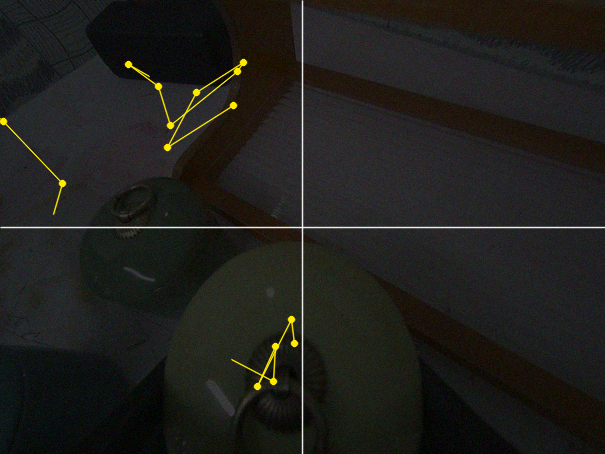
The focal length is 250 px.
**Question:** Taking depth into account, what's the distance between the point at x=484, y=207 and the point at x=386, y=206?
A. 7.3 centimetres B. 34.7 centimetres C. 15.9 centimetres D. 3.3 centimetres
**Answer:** A. 7.3 centimetres

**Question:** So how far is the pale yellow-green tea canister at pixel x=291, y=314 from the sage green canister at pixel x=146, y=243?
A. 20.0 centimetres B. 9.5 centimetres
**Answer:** B. 9.5 centimetres

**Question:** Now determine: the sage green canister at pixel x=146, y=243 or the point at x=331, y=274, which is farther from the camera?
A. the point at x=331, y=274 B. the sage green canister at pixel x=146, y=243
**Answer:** B. the sage green canister at pixel x=146, y=243

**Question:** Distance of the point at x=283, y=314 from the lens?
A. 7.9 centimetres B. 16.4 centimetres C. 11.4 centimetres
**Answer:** A. 7.9 centimetres

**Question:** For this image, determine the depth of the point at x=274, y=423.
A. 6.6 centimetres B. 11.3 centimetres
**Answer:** A. 6.6 centimetres

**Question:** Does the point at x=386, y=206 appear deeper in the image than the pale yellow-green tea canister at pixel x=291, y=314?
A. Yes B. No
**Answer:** A. Yes

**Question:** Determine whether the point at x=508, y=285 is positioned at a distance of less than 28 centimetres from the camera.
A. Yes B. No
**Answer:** A. Yes

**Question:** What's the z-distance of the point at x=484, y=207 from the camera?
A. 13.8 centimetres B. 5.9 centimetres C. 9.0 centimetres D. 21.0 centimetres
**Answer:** D. 21.0 centimetres

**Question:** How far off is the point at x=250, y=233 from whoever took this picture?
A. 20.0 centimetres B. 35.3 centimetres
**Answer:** A. 20.0 centimetres

